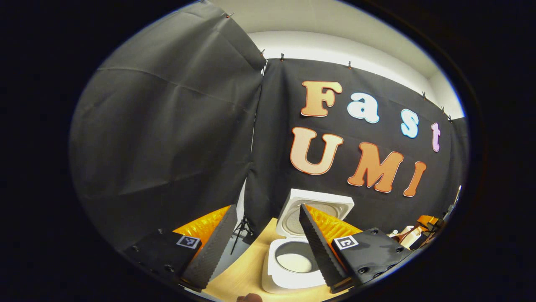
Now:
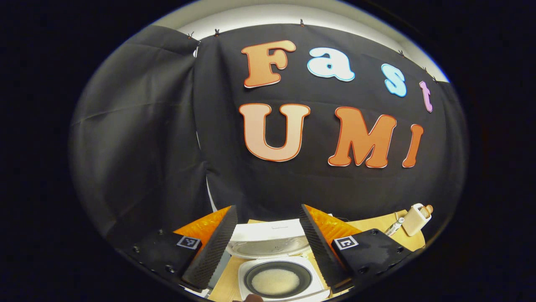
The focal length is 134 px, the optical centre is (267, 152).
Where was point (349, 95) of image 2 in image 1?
[371, 134]
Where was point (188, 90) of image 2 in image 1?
[255, 103]
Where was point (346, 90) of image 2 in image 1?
[371, 130]
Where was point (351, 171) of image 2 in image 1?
[363, 191]
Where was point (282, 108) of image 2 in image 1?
[324, 136]
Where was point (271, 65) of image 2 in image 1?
[322, 102]
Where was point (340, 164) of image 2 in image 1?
[355, 184]
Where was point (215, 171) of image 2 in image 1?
[255, 173]
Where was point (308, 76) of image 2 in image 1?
[346, 116]
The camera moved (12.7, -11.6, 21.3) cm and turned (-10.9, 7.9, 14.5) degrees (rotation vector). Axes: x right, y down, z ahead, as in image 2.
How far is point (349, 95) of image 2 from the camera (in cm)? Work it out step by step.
Match in image 1: (371, 134)
Lens distortion: too large to triangulate
Estimated depth ≈ 47.8 cm
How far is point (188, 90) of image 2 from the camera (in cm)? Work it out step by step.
Match in image 1: (255, 103)
Lens distortion: too large to triangulate
Estimated depth ≈ 59.9 cm
